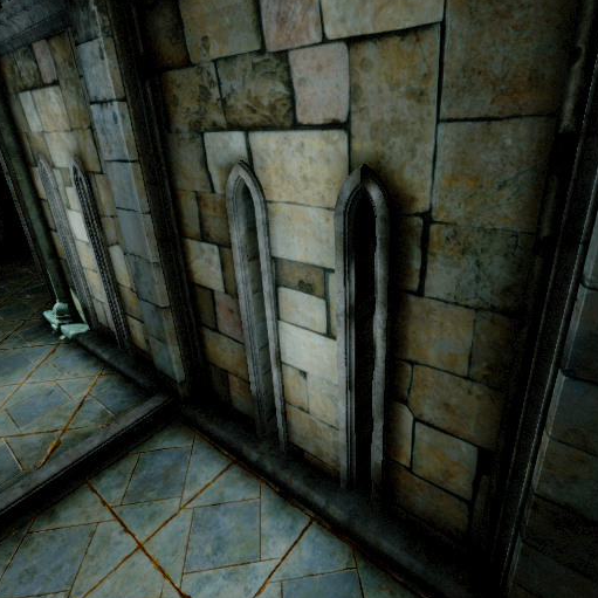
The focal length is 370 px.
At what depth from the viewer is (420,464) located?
101 inches

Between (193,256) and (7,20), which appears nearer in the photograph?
(193,256)

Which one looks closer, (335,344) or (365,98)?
(365,98)

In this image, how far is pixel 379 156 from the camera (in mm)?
1898

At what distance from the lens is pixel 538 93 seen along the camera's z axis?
54.4 inches

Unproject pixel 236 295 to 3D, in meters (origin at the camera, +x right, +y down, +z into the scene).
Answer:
(-0.52, -0.04, 3.18)

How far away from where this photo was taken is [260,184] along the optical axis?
2.51m

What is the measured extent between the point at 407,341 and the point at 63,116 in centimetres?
424

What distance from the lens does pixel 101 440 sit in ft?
12.5

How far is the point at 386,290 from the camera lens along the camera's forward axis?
2136 millimetres

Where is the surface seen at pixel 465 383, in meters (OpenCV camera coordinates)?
(0.93, 0.47, 2.10)

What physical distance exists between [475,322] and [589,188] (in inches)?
31.5

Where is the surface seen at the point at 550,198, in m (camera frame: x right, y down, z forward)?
(1.03, -0.41, 1.47)

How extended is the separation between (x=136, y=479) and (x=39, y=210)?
412 centimetres

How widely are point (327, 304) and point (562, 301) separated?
135 centimetres

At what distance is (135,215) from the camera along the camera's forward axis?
3.38 meters

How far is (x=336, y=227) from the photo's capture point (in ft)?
7.20

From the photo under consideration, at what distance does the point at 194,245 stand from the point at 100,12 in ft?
5.98

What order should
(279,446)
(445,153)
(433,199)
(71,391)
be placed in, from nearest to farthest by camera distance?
(445,153) → (433,199) → (279,446) → (71,391)

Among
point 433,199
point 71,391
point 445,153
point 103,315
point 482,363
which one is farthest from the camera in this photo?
point 103,315

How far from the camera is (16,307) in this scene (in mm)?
7125

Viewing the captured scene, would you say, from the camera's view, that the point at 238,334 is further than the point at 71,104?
No

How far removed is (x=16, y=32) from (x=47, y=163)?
138cm
